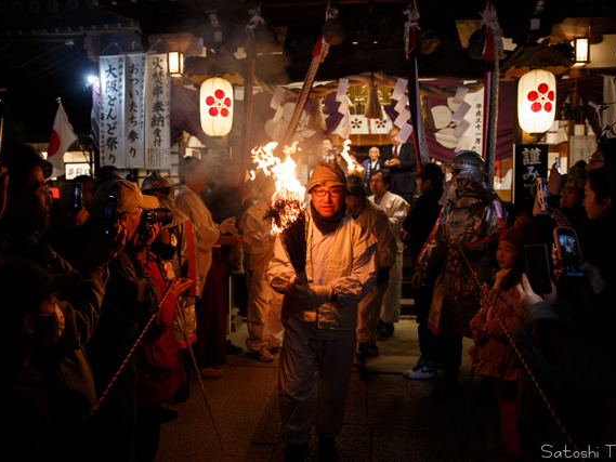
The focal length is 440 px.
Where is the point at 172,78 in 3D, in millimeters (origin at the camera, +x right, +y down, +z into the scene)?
(-3225, -3638, 10426)

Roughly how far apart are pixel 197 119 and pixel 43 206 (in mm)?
9974

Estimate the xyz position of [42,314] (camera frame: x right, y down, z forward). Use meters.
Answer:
(-1.16, 0.37, 1.91)

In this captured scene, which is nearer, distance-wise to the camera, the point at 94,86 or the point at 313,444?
the point at 313,444

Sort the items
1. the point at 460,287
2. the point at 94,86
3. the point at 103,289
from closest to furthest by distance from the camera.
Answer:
the point at 103,289
the point at 460,287
the point at 94,86

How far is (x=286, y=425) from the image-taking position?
11.8 feet

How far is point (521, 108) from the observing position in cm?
801

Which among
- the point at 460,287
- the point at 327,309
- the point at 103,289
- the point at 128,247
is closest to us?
the point at 103,289

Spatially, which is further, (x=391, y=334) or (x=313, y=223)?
(x=391, y=334)

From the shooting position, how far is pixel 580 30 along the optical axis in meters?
7.86

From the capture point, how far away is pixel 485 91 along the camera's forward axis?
22.5 feet

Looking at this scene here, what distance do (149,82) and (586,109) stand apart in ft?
35.0

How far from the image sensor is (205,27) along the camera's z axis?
26.0 feet

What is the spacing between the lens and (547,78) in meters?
7.72

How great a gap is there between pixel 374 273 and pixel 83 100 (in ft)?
46.3

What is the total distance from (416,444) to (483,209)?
259 cm

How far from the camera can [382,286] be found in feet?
20.1

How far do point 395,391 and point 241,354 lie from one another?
244 cm

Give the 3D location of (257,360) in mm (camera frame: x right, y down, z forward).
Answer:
(-729, 1862, 6269)

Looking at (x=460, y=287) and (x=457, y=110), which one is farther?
(x=457, y=110)

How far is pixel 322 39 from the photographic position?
7079mm

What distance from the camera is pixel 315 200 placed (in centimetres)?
399

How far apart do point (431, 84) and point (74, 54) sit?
35.5 feet
